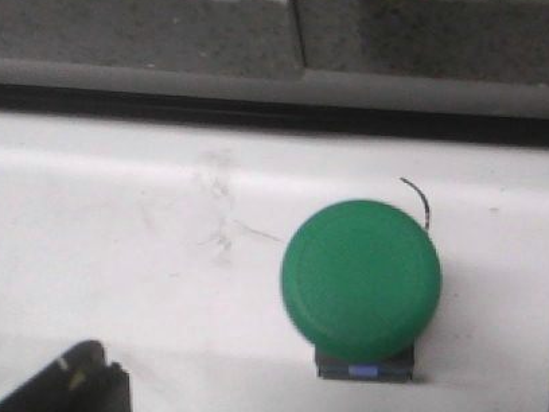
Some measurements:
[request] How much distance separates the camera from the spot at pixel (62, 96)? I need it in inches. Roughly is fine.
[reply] 11 in
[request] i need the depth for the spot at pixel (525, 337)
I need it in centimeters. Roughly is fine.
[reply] 21 cm
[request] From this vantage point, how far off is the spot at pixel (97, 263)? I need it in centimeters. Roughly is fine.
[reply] 24 cm
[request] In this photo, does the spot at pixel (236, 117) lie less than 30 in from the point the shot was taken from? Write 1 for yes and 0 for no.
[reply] 1
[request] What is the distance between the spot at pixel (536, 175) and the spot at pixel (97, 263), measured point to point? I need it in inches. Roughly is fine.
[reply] 6 in
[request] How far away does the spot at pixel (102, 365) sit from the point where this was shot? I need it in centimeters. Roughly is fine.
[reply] 11 cm
